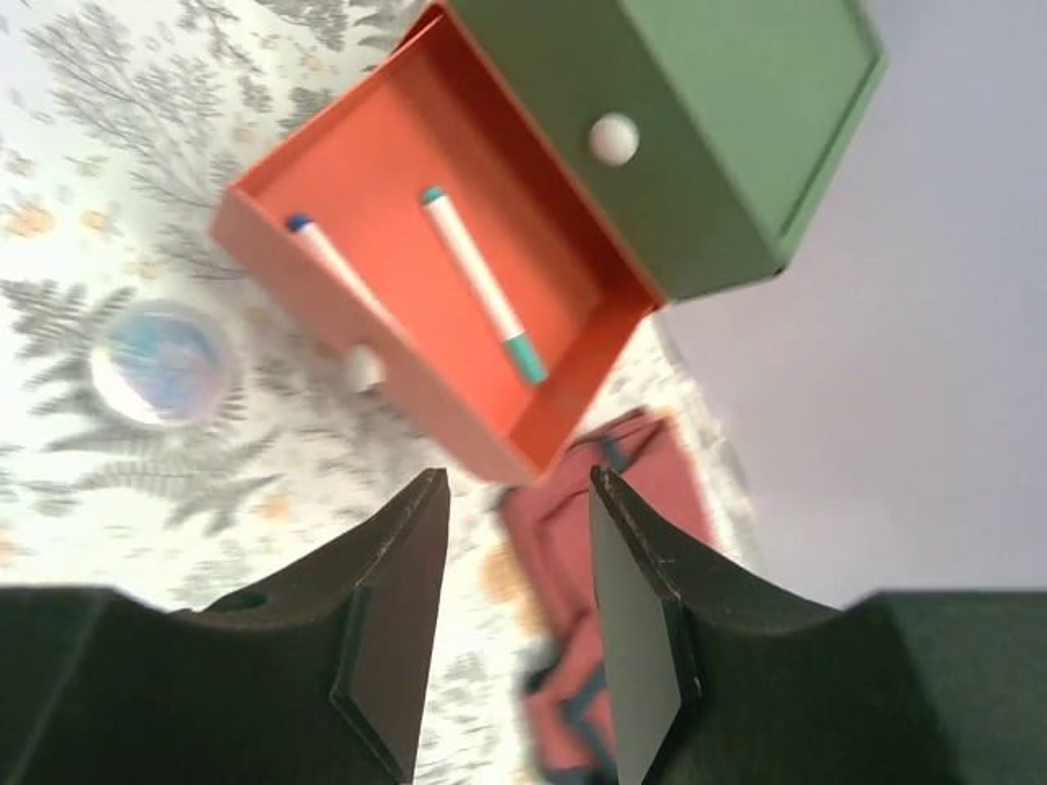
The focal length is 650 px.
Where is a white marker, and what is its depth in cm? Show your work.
Pixel: (437, 203)
Endpoints: (428, 188), (540, 382)
Size in the image = sqrt((540 - 428)^2 + (382 - 188)^2) = 224 px
Actual size ≈ 12.4 cm
Depth = focal length * actual size / size in the image = 650 * 12.4 / 224 = 36.0 cm
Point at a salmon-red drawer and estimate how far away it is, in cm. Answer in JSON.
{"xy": [431, 121], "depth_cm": 35.5}
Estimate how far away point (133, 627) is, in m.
0.037
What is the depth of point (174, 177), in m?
0.347
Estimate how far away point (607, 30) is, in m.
0.258
